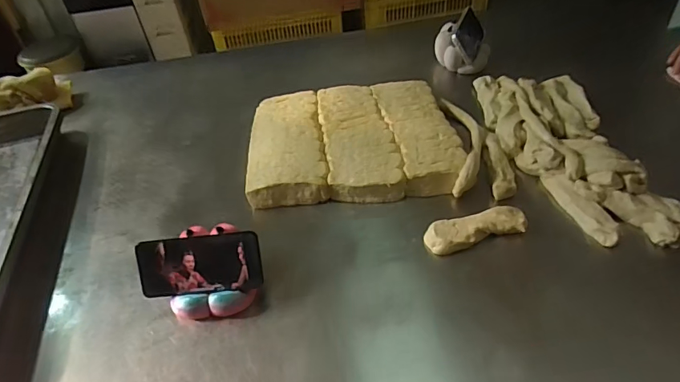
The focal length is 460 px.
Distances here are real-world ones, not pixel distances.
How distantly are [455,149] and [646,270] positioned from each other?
311mm

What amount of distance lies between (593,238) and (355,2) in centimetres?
175.1

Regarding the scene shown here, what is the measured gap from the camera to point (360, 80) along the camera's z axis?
41.20 inches

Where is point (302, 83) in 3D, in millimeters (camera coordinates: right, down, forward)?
(-87, -251, 1059)

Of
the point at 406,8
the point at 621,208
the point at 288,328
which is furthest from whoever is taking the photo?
the point at 406,8

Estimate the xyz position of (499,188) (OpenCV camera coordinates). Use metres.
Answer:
(0.244, -0.003, 0.700)

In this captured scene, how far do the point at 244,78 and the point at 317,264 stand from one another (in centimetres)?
60.5

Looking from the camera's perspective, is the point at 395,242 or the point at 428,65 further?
the point at 428,65

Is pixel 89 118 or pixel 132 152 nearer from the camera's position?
pixel 132 152

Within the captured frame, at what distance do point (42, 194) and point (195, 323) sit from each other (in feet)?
1.512

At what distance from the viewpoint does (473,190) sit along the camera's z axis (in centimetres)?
72.5

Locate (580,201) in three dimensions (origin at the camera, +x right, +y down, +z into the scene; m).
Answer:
(0.350, 0.015, 0.662)

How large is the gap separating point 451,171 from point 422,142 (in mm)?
80

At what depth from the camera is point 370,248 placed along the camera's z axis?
65.7 centimetres

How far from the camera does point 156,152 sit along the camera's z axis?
88.8 centimetres

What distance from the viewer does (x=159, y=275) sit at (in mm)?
596

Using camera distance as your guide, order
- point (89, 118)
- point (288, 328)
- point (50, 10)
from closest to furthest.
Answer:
point (288, 328)
point (89, 118)
point (50, 10)

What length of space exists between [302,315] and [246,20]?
177.4 centimetres

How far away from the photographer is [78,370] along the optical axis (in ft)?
1.855

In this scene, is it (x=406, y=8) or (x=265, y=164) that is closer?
(x=265, y=164)

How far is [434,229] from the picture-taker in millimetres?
647

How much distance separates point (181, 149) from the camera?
2.910 ft

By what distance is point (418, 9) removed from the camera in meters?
2.112
